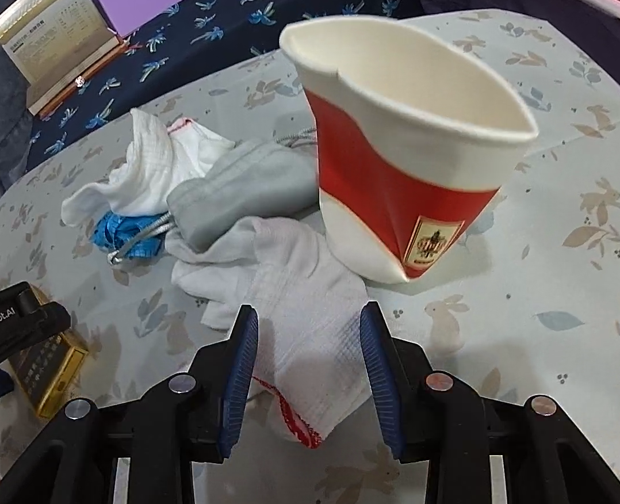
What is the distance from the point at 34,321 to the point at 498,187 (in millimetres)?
204

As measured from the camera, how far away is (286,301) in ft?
0.439

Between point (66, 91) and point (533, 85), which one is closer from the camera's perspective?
point (533, 85)

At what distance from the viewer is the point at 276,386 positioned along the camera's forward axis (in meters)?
0.123

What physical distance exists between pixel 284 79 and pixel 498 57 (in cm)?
15.7

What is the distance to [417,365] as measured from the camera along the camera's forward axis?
8.8 cm

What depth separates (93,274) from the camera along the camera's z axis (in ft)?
0.649

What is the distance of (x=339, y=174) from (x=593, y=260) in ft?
0.388

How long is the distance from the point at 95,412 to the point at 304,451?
80 millimetres

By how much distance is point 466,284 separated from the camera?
0.438 ft

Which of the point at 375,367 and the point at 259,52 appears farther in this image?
the point at 259,52

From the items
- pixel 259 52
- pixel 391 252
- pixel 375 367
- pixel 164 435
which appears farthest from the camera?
pixel 259 52

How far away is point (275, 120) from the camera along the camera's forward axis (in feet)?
0.707

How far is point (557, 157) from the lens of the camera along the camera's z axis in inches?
5.78

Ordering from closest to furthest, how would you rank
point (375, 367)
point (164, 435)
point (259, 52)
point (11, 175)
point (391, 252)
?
point (164, 435) → point (375, 367) → point (391, 252) → point (259, 52) → point (11, 175)

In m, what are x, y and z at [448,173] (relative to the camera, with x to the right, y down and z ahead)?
(0.033, -0.018, 0.078)

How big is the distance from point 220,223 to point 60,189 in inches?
9.05

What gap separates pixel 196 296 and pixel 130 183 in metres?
0.072

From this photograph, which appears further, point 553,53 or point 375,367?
point 553,53

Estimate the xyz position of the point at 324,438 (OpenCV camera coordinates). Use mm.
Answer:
(5, 68, 118)

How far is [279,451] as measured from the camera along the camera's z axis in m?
0.121

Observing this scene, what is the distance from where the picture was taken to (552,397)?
101 millimetres

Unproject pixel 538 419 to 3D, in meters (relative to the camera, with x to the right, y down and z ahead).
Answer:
(0.052, 0.039, 0.063)
